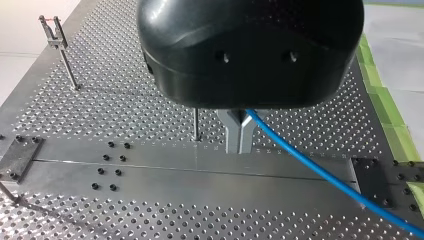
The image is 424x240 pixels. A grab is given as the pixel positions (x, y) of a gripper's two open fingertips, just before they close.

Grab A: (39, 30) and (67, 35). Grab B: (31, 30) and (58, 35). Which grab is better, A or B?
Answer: A

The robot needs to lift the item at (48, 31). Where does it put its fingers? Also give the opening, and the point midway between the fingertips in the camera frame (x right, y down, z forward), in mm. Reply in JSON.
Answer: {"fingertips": [[41, 40], [62, 24]], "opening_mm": 61, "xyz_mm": [-308, -183, 577]}

